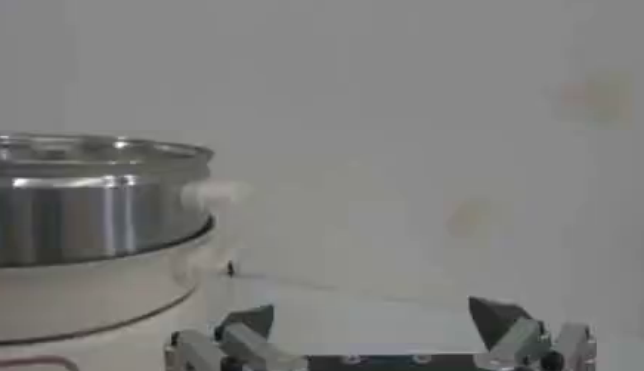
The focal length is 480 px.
distance camera the steamer wall located at (31, 215)
Reply in plain English. Answer: From where the picture was taken, the steamer wall located at (31, 215) is about 13.9 inches away.
Work out how far point (432, 12) is from the steamer wall located at (31, 215). Reply in plain English. Answer: The segment joining point (432, 12) and the steamer wall located at (31, 215) has a length of 21.0 inches.
Where along the depth axis is point (86, 36), counting from the camera? Reply in plain English. Answer: As far as I can tell, point (86, 36) is 32.1 inches from the camera.
Could you estimate how far point (498, 198) is from the camera? Reply in plain English. Answer: Measured from the camera, point (498, 198) is 26.2 inches away.
Estimate the distance that separates point (393, 294) and point (141, 64). Reply in plain English. Answer: The vector from point (393, 294) to point (141, 64) has a length of 21.3 inches.
